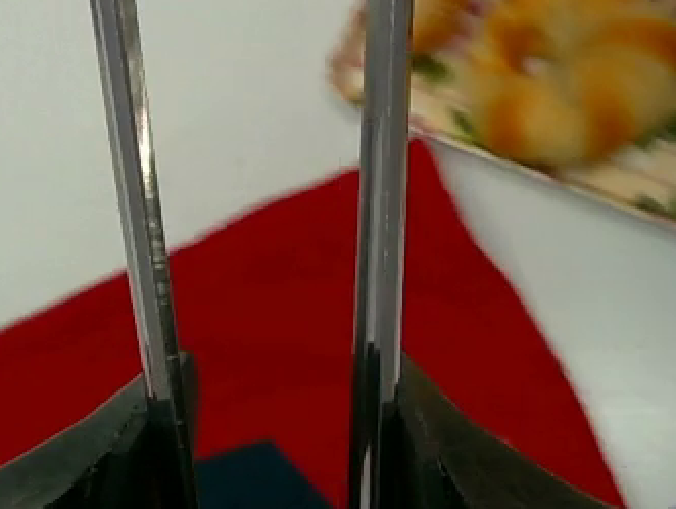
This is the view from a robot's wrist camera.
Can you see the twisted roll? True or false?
true
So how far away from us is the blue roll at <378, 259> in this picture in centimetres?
The camera can't see the blue roll from here.
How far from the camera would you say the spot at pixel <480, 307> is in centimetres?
40.9 cm, roughly.
